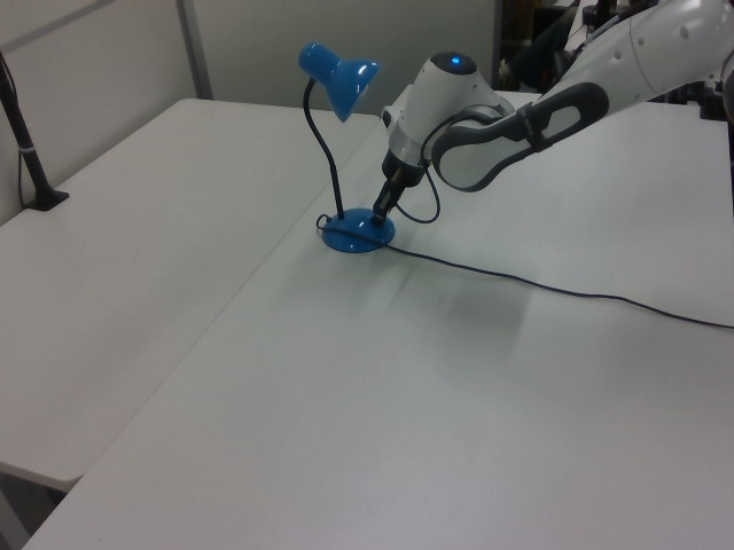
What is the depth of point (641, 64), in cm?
88.5
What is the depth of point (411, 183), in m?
1.187
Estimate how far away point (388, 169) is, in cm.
118.0
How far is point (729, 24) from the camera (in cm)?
84.1
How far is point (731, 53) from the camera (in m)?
0.861
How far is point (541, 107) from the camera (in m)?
0.933
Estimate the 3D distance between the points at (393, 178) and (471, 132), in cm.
21.8
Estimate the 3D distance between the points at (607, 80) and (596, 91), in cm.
1.8
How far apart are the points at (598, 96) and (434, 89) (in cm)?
24.5
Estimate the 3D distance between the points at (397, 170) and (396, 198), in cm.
7.6
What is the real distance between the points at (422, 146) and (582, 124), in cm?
26.9
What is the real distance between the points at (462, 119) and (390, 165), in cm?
17.9
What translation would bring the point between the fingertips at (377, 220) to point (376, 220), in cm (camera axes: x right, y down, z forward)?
-0.2, 0.1, -1.6
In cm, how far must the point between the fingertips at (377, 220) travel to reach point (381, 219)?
2.6
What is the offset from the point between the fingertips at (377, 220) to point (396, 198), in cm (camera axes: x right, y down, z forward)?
3.1, -3.3, -7.5
